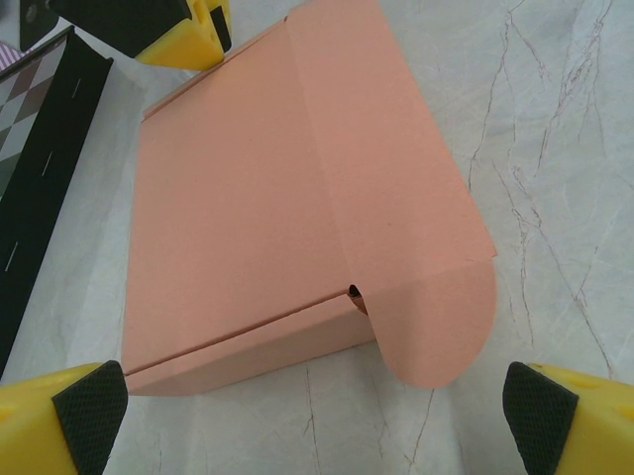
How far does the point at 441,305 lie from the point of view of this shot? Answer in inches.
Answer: 4.1 inches.
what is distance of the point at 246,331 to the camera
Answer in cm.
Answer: 12.7 centimetres.
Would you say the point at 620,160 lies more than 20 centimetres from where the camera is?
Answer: No.
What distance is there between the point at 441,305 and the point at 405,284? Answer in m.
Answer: 0.011 metres.
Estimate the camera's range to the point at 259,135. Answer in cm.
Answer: 16.0 centimetres.
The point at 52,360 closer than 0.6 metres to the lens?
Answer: Yes.
